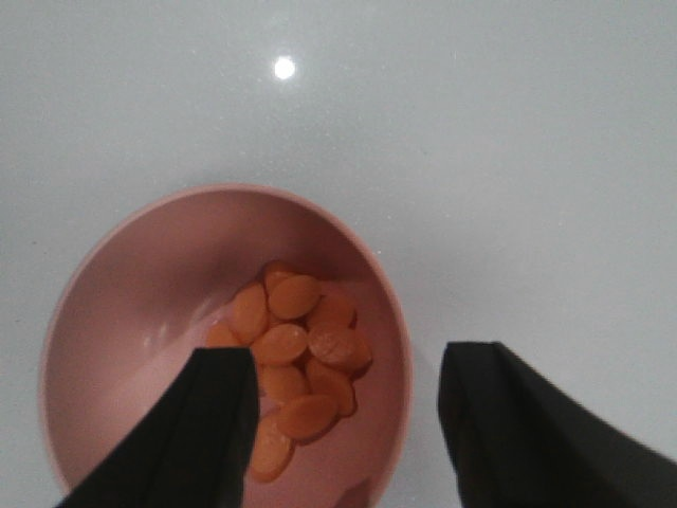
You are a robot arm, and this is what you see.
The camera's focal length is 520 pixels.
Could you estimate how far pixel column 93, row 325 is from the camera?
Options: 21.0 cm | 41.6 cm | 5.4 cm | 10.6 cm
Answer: 21.0 cm
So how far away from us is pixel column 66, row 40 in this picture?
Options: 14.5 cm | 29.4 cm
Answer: 29.4 cm
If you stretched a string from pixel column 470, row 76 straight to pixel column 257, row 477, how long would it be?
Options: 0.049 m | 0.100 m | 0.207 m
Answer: 0.207 m
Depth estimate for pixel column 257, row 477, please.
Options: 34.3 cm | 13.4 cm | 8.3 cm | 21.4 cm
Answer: 21.4 cm
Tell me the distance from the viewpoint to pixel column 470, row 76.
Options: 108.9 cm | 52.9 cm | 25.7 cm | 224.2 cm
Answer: 25.7 cm
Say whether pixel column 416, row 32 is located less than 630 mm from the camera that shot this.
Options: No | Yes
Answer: Yes
